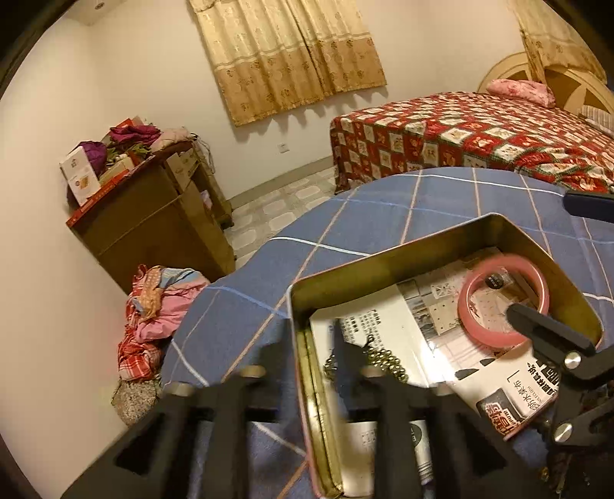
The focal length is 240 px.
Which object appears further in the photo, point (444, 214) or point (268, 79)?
point (268, 79)

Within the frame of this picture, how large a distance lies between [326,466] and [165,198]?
105.2 centimetres

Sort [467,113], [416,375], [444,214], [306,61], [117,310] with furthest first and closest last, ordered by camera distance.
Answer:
[306,61] > [117,310] > [467,113] > [444,214] > [416,375]

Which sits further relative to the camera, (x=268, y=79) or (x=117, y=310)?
(x=268, y=79)

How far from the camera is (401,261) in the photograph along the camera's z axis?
7.23 inches

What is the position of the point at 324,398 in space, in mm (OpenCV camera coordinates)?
(10, 92, 145)

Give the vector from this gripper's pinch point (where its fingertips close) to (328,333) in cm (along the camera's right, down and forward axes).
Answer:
(1.5, 2.0, 5.3)

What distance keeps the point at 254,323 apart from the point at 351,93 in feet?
7.898

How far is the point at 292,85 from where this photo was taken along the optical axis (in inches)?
63.35

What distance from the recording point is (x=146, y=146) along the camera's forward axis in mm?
1003

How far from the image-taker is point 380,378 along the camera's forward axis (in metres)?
0.078

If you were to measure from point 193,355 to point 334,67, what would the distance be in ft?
7.539

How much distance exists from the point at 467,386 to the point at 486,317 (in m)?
0.061

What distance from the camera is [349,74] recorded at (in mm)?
1635

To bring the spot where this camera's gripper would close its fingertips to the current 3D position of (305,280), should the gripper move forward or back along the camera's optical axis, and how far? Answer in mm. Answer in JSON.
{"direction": "forward", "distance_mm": 46}

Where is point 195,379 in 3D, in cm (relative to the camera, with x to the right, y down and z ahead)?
(-10.4, 10.4, 17.9)

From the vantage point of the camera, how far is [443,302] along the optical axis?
0.567ft

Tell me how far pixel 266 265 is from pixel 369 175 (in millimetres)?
1024

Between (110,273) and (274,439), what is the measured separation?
4.231 ft

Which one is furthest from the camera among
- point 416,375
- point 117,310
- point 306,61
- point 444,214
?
point 306,61

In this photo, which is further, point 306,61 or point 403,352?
point 306,61

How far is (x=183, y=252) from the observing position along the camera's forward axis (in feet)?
3.325

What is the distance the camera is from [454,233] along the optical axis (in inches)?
6.77

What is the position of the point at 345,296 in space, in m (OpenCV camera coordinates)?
(0.031, 0.028, 0.200)

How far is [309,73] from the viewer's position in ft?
5.150

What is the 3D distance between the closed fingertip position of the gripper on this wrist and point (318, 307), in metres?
0.070

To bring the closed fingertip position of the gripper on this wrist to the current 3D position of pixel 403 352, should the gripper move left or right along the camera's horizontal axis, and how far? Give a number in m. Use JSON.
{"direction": "right", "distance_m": 0.069}
